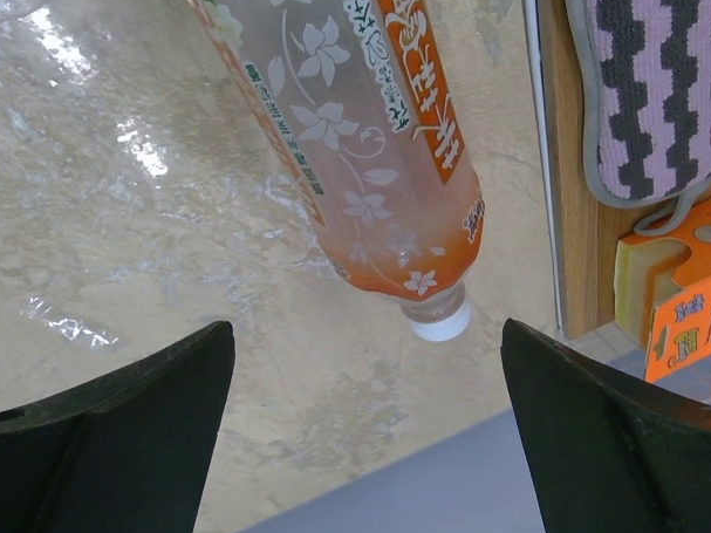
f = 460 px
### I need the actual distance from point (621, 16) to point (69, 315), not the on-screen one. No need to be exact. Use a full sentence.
From point (621, 16) to point (69, 315) it is 26 centimeters.

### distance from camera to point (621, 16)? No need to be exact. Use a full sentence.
Along the camera's viewing axis, point (621, 16) is 16 centimeters out.

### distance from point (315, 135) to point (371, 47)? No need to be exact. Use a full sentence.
The straight-line distance between point (315, 135) and point (371, 47) is 3 centimeters.

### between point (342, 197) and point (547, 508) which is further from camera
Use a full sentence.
Of point (342, 197) and point (547, 508), the one with the larger depth is point (342, 197).

